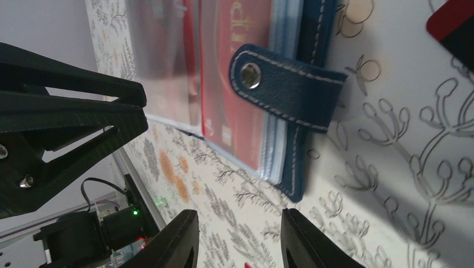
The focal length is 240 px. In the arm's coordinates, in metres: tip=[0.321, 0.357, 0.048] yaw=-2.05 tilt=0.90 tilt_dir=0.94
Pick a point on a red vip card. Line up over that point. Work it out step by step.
Red vip card: pixel (450, 25)
Spot straight below the gripper: (294, 194)
Offset right in the image ~ 0.043 m
Offset up in the image ~ 0.070 m
Image right, in the arm's axes = (cos(yaw), sin(yaw)) = (cos(-2.05), sin(-2.05)) = (-0.461, -0.887)
Image up, in the arm's axes = (-sin(yaw), cos(yaw)) = (0.887, -0.461)
Move = offset right * image right + offset up * image up = 0.043 * (-0.461, -0.887) + 0.070 * (0.887, -0.461) = (0.042, -0.070) m
New position = tip + move = (0.321, 0.357) + (0.042, -0.070) = (0.363, 0.287) m
Distance to move = sqrt(0.042**2 + (-0.070)**2) = 0.082 m
Lined up to begin with (within 0.02 m)? 0.082 >= 0.02, so no
